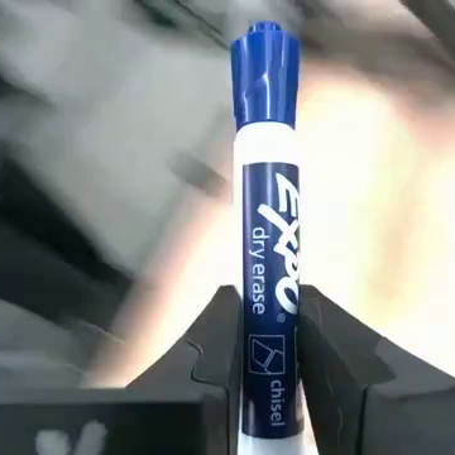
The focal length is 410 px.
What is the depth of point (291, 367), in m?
0.09
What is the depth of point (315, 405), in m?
0.08
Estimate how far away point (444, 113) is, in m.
0.45
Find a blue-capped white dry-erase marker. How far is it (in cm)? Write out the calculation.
Pixel: (267, 48)
Opposite edges: (241, 238), (299, 237)
Apparent size = sqrt((299 - 241)^2 + (238 - 237)^2) = 58 px
Actual size: about 1.4 cm
Depth = focal length * actual size / apparent size = 410 * 1.4 / 58 = 9.9 cm
